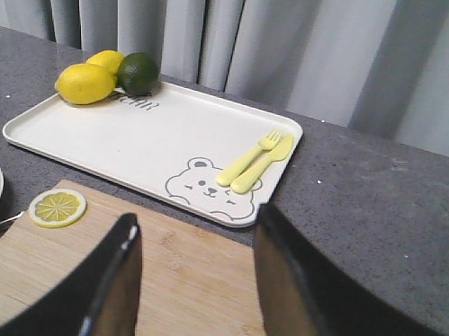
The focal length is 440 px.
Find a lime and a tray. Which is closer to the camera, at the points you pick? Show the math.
Lime: at (139, 72), depth ≈ 70.2 cm
Tray: at (165, 144), depth ≈ 62.8 cm
Compare the depths: 62.8 < 70.2
Closer: tray
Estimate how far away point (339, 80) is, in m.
0.72
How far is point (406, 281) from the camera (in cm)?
46.0
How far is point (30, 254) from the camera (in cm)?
42.7
